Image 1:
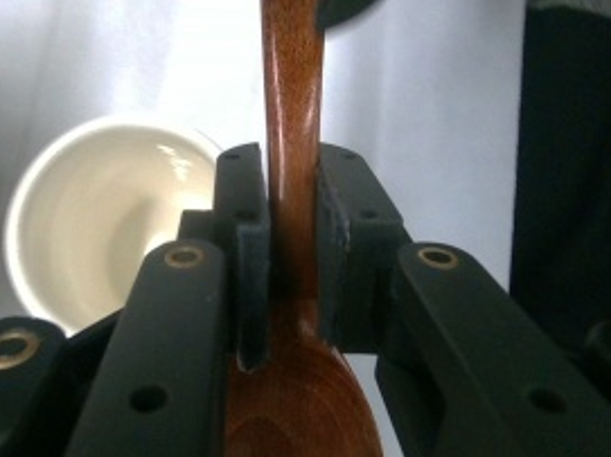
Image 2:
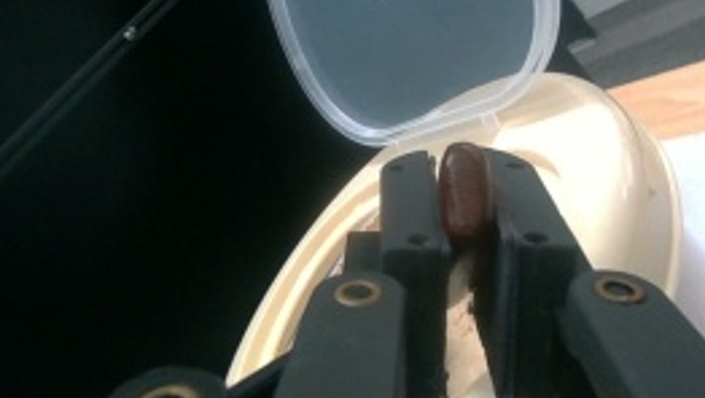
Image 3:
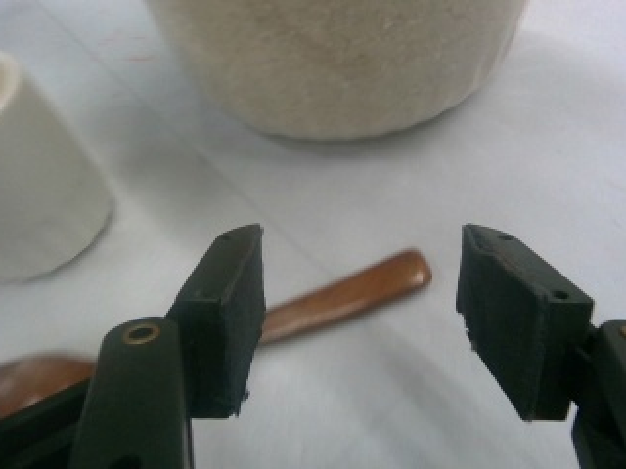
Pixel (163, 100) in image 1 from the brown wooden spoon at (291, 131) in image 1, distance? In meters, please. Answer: 0.122 metres
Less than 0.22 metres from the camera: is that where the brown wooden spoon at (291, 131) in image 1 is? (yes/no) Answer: yes
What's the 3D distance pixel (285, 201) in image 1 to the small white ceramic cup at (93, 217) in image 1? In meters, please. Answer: 0.085 metres
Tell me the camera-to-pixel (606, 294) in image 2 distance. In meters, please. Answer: 0.070 metres
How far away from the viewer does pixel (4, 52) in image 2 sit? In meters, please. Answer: 1.078 metres
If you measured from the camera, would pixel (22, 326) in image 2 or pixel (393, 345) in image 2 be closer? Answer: pixel (393, 345) in image 2
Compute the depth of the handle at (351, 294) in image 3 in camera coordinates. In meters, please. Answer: 0.152 metres
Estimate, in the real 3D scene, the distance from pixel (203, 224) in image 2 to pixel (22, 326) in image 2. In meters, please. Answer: 0.360 metres
